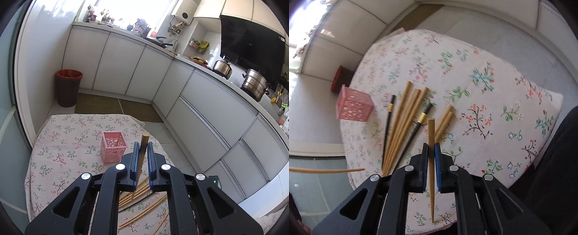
depth to the small table near [59, 144] - 33.4 cm
closer: the spot at [130, 47] or the pink perforated holder near [114, 149] - the pink perforated holder near [114, 149]
the red liner near [69, 73] → the spot at [130, 47] length - 66.4 cm
the red liner near [69, 73] depth (from camera) - 83.4 cm
